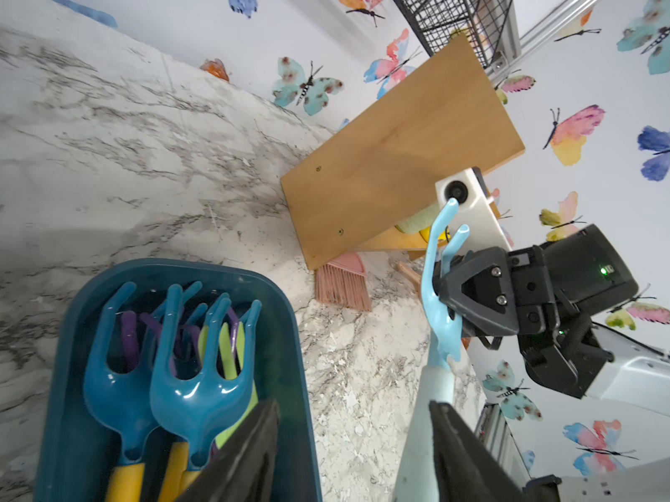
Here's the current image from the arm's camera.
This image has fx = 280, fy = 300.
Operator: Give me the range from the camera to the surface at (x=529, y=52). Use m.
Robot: Around 0.624 m.
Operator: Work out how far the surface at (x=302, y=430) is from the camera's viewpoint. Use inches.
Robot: Around 9.8 in.
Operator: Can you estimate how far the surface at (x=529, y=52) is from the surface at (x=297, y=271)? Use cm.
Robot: Around 70.7 cm.
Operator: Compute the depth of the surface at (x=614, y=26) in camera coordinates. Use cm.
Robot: Around 54.2 cm.
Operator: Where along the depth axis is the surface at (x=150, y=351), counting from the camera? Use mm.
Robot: Around 229 mm.
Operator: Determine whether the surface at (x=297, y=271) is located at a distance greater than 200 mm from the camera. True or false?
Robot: True.
